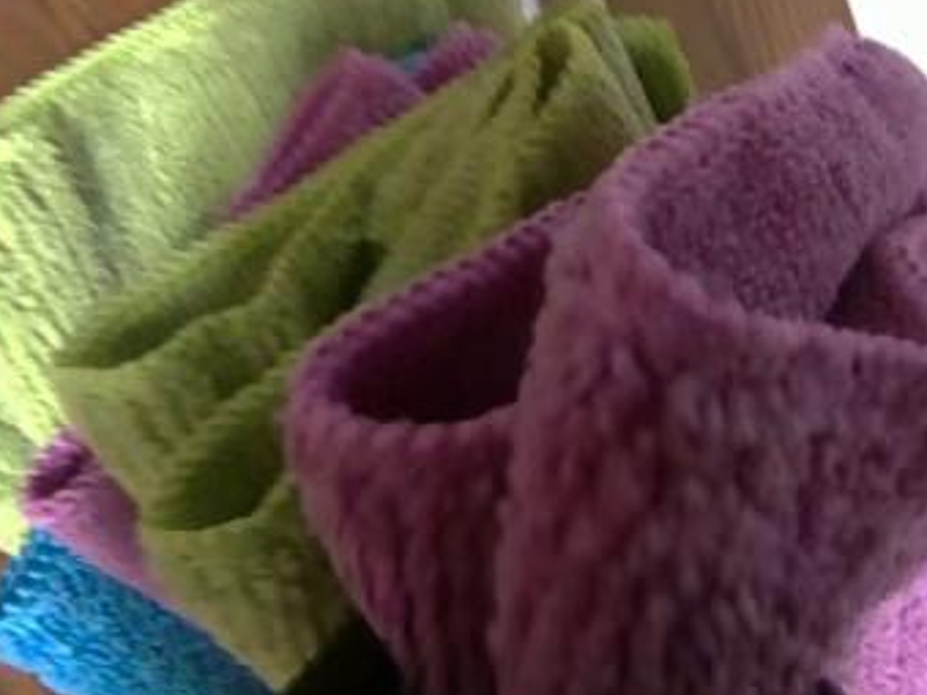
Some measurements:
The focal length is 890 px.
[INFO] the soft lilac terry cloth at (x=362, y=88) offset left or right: 29 mm to the left
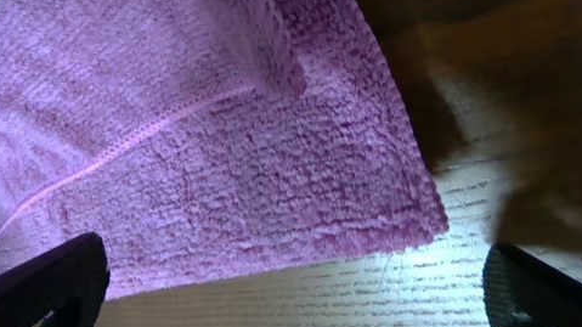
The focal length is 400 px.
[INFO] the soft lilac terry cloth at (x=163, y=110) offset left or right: 44 mm to the left
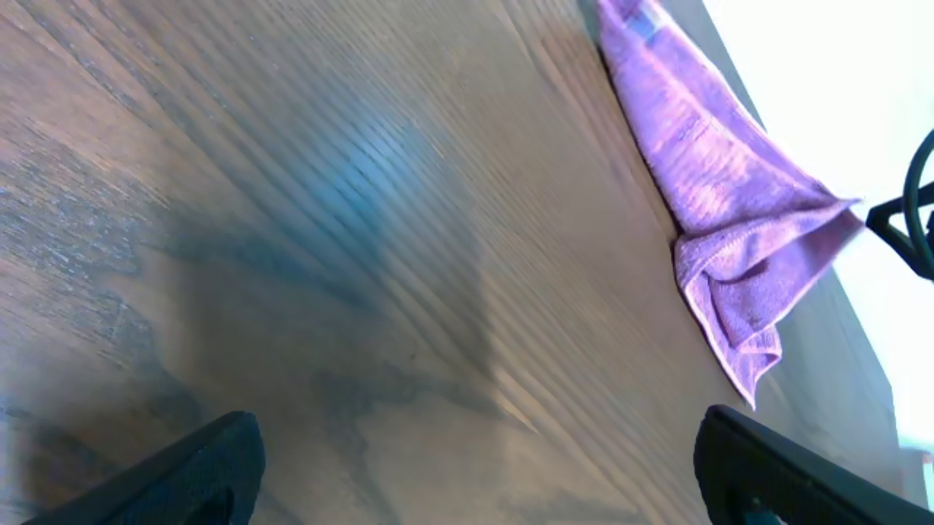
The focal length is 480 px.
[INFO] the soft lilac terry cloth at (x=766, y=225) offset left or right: 211 mm to the right
